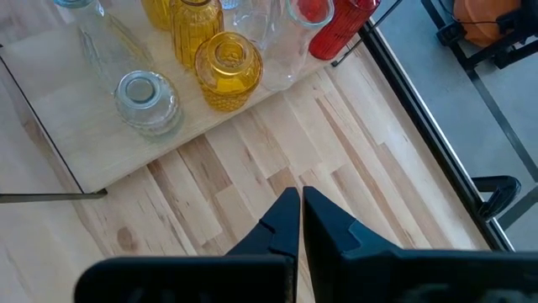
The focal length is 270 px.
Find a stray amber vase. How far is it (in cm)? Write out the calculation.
Location: (229, 66)
Edges: (199, 81), (261, 59)
Apparent span = sqrt((261 - 199)^2 + (81 - 59)^2) = 66 px
Physical span ≈ 6.9 cm
Distance = focal length * physical span / apparent span = 270 * 6.9 / 66 = 28.2 cm
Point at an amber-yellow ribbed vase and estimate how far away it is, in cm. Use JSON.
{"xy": [161, 15], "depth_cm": 32.4}
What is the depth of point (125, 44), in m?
0.275
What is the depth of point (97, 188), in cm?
31.2
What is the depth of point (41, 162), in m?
0.341
